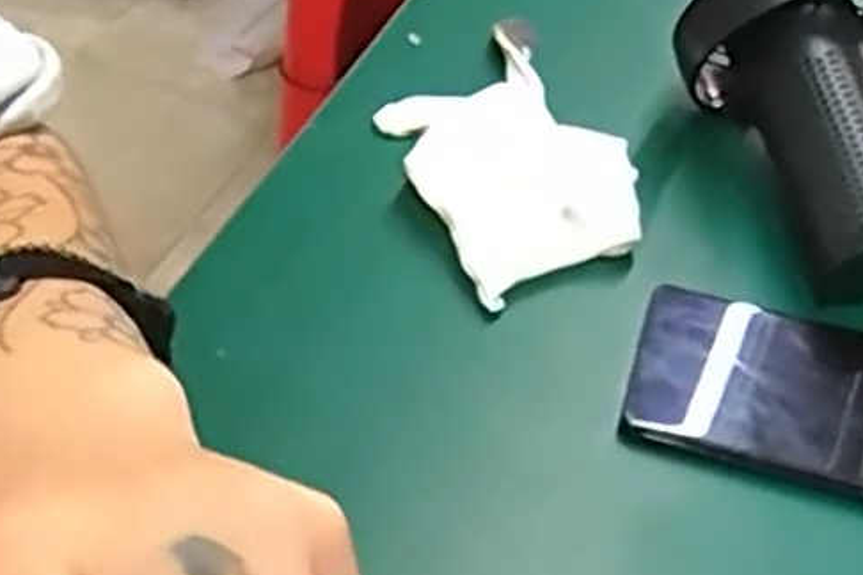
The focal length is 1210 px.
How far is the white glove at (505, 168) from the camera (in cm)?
53.4
